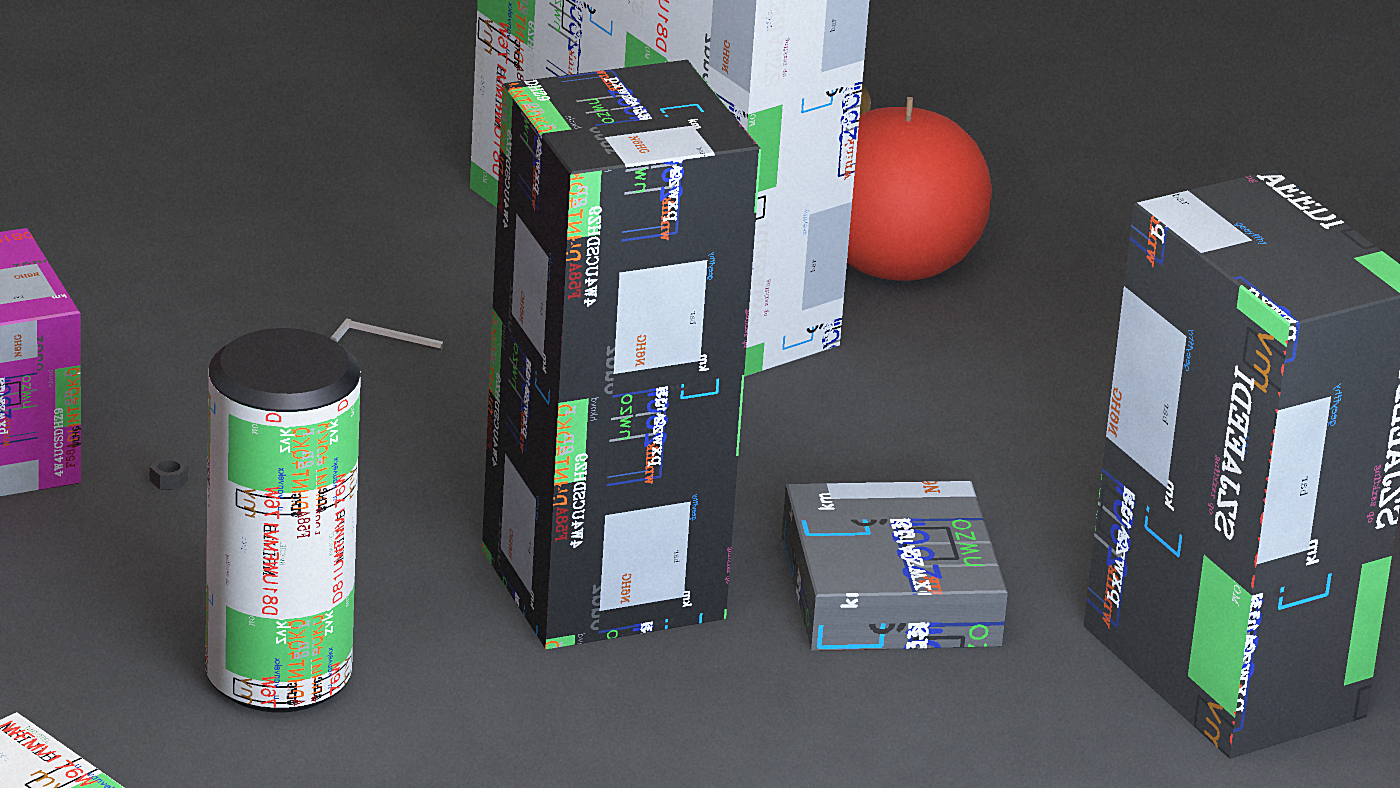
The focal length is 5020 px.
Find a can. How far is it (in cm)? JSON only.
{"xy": [281, 518], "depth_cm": 175.8}
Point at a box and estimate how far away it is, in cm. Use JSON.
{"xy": [618, 350], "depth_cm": 179.3}
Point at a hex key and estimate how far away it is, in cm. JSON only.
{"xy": [386, 334], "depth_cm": 203.5}
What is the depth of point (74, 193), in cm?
212.4
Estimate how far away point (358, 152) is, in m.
2.170
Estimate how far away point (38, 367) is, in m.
1.894
